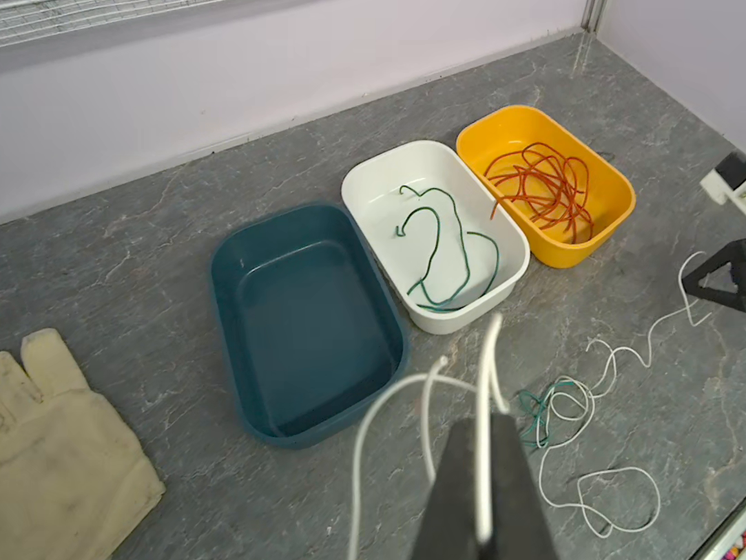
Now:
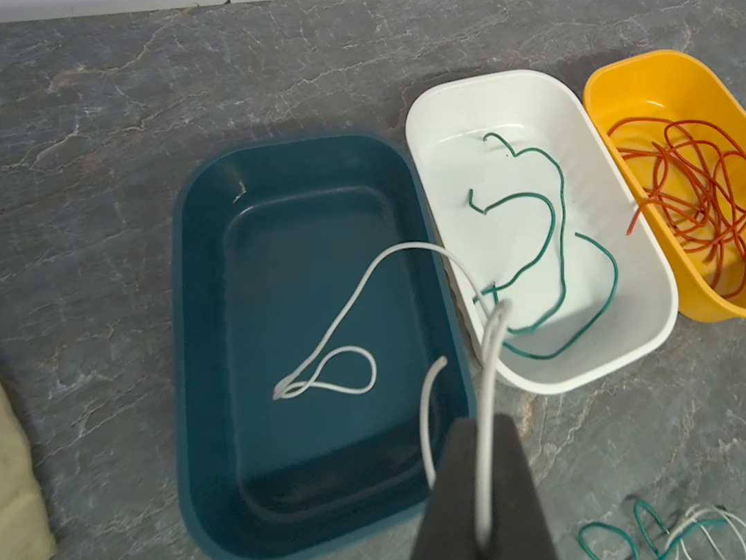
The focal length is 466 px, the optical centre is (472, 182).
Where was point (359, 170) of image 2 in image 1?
[319, 229]
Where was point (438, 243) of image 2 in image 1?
[376, 262]
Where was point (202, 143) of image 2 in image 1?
[212, 242]
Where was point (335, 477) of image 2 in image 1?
[333, 413]
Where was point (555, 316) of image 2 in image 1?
[465, 288]
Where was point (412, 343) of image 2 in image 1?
[370, 326]
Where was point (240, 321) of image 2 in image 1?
[256, 339]
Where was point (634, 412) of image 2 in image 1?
[527, 334]
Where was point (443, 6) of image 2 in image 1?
[361, 117]
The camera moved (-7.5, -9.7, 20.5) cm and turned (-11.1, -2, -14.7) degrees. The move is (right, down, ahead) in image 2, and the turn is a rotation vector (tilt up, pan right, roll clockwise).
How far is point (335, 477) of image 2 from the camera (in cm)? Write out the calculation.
In image 1: (333, 413)
Lens distortion: small, but non-square pixels can throw off triangulation
Depth by eye ≈ 30.7 cm
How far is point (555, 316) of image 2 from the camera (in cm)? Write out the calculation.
In image 1: (465, 288)
Lens distortion: small, but non-square pixels can throw off triangulation
Depth by eye ≈ 38.9 cm
